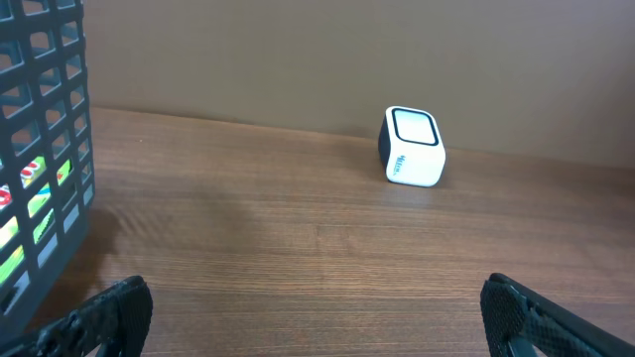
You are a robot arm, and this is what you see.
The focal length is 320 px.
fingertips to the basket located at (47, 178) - 0.237 m.
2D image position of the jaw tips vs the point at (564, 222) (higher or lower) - Lower.
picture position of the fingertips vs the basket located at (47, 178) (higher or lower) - Lower.
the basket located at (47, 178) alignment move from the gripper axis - 0.194 m left; 0.028 m down.
